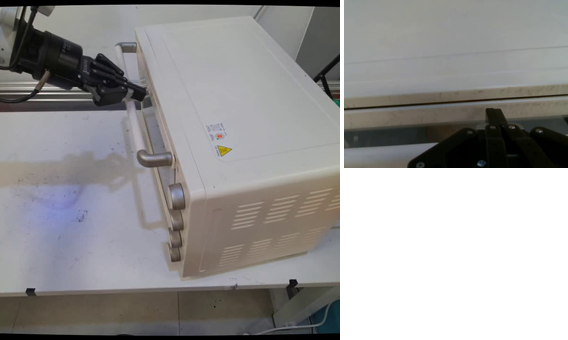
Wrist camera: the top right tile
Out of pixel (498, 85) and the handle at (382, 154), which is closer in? The handle at (382, 154).
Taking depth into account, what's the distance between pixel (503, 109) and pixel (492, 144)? 10.9 centimetres.
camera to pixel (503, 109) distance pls 21.6 centimetres.
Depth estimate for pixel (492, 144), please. 11.1 centimetres.
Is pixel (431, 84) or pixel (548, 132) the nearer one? Pixel (548, 132).
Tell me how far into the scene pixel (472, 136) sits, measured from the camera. 12.8 centimetres.
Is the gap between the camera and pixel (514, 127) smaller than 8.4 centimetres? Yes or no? No.
